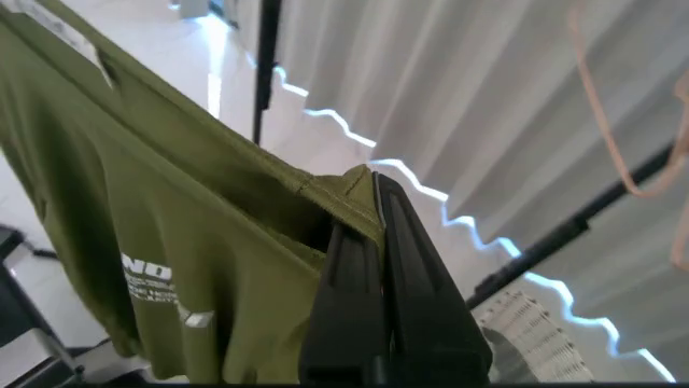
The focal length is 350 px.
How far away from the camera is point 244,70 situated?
1.756 meters

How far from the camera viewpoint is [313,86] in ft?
5.318

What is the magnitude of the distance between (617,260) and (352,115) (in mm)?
1155

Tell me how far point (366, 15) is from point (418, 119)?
0.443 m

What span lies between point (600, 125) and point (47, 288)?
62.50 inches

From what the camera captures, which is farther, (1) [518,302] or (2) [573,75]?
(2) [573,75]

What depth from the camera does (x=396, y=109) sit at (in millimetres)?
1405

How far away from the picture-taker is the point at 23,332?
47.3 cm

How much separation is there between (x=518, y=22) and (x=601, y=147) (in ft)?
1.434

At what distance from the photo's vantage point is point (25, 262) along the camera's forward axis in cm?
96.7

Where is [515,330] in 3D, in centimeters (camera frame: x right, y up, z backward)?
(42.7, -33.3, -84.5)

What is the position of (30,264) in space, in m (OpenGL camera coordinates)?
(-0.869, -0.198, -0.969)

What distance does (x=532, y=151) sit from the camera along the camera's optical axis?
3.807ft

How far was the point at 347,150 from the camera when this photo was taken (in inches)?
62.96

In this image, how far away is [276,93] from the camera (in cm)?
171.5

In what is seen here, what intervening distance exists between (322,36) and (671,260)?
56.05 inches

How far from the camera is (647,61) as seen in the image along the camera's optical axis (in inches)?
34.23

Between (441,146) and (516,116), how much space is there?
0.305 metres

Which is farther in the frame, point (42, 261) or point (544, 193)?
point (544, 193)

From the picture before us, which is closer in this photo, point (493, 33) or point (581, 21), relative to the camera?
point (581, 21)

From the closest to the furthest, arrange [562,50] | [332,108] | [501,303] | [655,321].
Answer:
[501,303] < [562,50] < [655,321] < [332,108]

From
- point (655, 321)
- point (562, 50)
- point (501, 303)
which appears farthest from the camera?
point (655, 321)

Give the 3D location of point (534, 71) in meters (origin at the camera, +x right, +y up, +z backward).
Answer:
(0.588, 0.371, -1.048)
